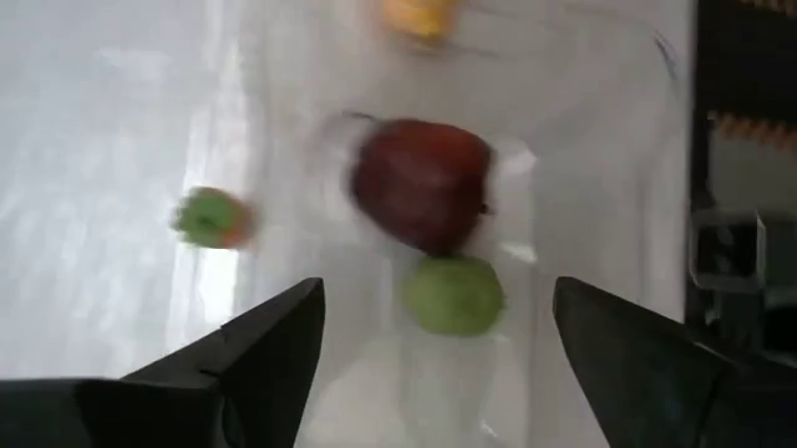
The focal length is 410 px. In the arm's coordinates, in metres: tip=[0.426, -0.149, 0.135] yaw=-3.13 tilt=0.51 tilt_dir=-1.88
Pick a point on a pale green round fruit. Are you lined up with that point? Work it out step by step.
Pale green round fruit: pixel (452, 288)
Going straight down, the gripper lands at: (381, 289)
Gap right in the image ≈ 0.028 m
Gap up in the image ≈ 0.001 m
Image right, in the arm's axes = (cos(yaw), sin(yaw)) = (cos(-3.13), sin(-3.13)) = (-1.000, -0.012)
Image up, in the arm's axes = (-sin(yaw), cos(yaw)) = (0.012, -1.000)
Move = gap right × image right + gap up × image up = 0.028 × (-1.000, -0.012) + 0.001 × (0.012, -1.000) = (-0.028, -0.001) m
New position = tip + move = (0.426, -0.149) + (-0.028, -0.001) = (0.398, -0.150) m
Distance to move = √((-0.028)² + (-0.001)²) = 0.028 m
Lined up (within 0.02 m)? 0.028 ≥ 0.02, so no
